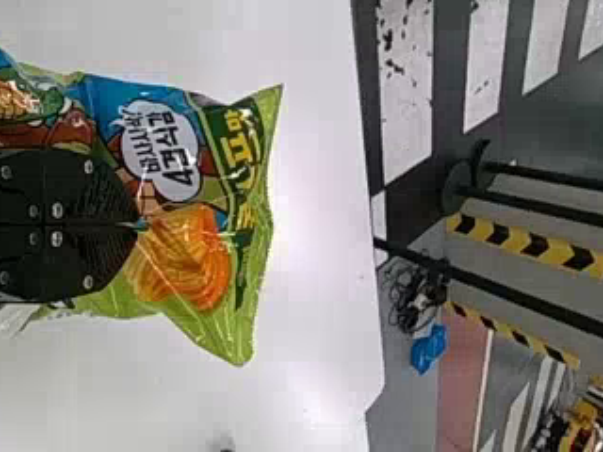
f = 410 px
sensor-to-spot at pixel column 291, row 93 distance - 0.4 metres.
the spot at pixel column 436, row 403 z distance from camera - 3.4 metres.
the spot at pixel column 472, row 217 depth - 2.5 metres.
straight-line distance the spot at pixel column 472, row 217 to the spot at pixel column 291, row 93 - 2.2 metres.
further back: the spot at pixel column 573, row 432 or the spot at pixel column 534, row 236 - The spot at pixel column 573, row 432.
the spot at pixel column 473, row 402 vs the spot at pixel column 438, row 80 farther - The spot at pixel column 473, row 402.
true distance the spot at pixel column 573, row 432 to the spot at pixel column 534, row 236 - 7.0 metres.
